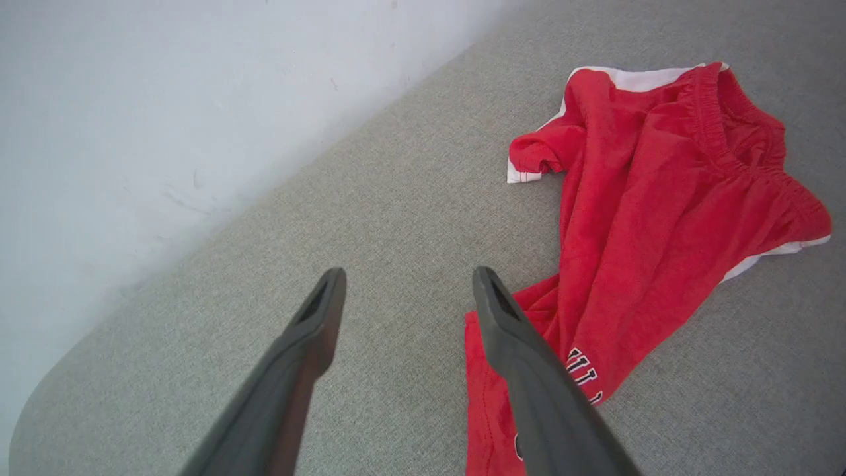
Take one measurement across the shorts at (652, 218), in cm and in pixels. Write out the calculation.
Actual span ≈ 19.8 cm
Endpoints: (564, 95), (708, 295)
Span in the image = √((708 - 564)² + (295 - 95)²) = 246 px
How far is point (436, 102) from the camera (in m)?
0.386
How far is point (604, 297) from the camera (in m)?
0.194
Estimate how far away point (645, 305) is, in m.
0.206
